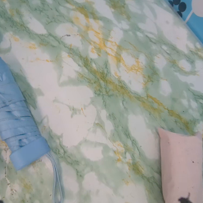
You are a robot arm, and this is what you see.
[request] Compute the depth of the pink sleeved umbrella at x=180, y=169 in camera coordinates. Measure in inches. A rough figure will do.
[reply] 11 in.
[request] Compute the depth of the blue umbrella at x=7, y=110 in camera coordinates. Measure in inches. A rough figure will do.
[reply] 9 in.
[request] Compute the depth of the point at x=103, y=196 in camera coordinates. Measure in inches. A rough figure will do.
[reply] 11 in.
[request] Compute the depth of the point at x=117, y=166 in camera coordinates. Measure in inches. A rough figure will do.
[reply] 12 in.
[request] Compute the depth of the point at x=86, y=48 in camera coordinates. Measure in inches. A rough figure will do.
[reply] 14 in.
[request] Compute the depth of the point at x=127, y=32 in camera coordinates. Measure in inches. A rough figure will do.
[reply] 15 in.
